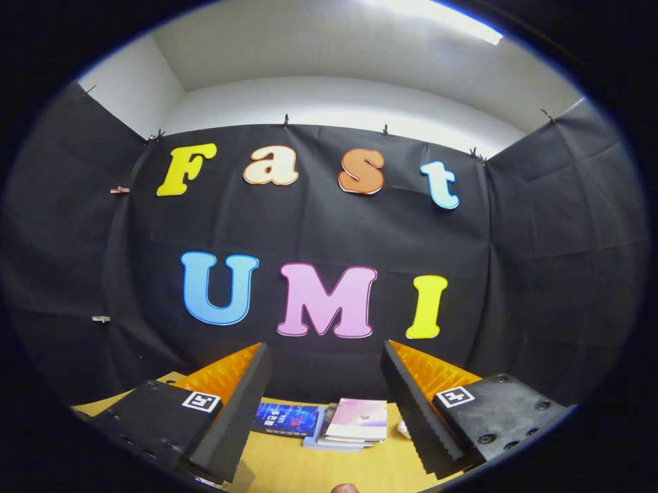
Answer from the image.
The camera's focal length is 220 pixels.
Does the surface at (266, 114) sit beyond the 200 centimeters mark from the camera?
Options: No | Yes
No
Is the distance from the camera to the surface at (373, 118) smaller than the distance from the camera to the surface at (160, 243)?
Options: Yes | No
No
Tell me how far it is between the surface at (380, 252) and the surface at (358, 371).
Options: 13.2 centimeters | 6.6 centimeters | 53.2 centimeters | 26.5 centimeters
53.2 centimeters
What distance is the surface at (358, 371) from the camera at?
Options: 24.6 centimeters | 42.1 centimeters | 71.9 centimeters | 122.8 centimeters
71.9 centimeters
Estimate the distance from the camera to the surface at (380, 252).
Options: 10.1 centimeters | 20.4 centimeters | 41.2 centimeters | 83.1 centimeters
83.1 centimeters
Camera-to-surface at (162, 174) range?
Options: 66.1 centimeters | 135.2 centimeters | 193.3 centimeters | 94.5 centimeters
94.5 centimeters
